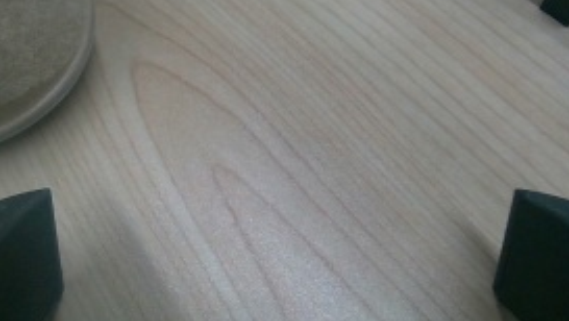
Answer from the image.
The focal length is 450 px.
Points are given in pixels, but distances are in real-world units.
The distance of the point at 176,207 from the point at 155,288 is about 2.5 centimetres.
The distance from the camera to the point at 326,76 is 16.4 centimetres.
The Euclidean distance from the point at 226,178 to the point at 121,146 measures 3.6 centimetres.
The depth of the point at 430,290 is 13.0 centimetres.
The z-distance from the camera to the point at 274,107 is 15.6 centimetres.
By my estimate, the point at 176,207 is 13.4 centimetres from the camera.
